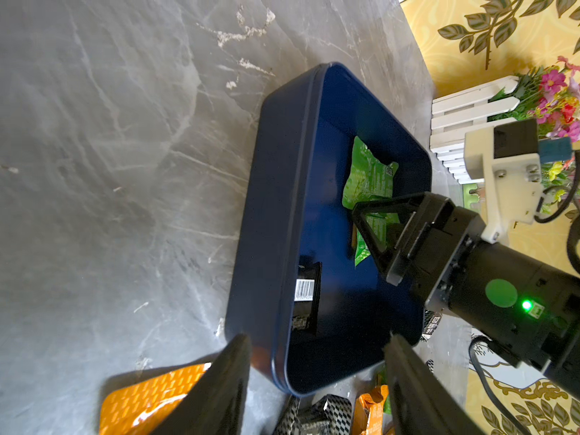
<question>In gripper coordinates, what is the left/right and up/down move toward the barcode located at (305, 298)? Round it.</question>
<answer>It's 1 cm to the left and 6 cm down in the gripper's frame.</answer>
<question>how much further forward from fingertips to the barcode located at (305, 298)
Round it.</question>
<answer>8 cm from the fingertips.</answer>
